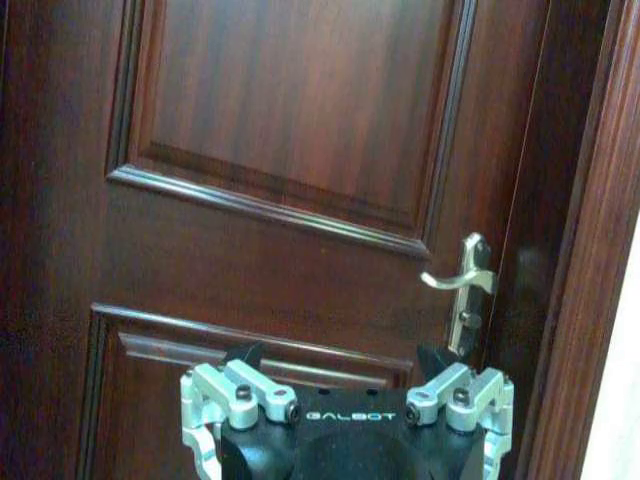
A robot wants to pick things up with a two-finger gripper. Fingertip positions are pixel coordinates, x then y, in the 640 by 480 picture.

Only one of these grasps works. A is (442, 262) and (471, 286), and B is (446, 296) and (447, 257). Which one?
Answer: B

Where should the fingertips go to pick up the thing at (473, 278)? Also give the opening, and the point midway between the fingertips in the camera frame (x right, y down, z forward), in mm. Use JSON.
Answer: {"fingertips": [[446, 259], [461, 292]], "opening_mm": 45, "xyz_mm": [187, 36, 480]}

